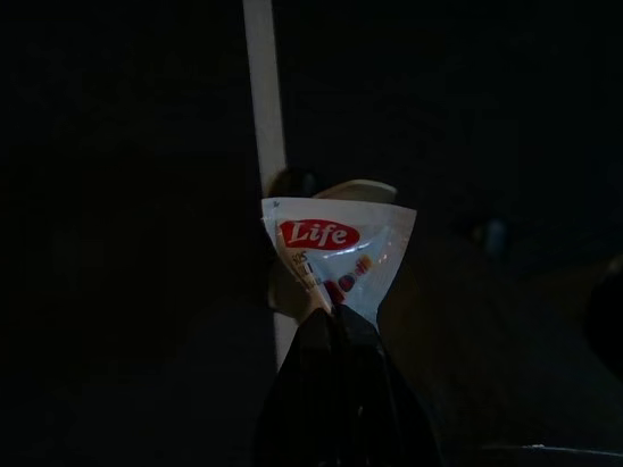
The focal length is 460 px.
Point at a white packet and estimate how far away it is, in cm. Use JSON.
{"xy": [341, 247], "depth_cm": 12.2}
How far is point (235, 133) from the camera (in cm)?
50.4
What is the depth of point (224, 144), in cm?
50.3
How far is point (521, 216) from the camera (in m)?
0.59
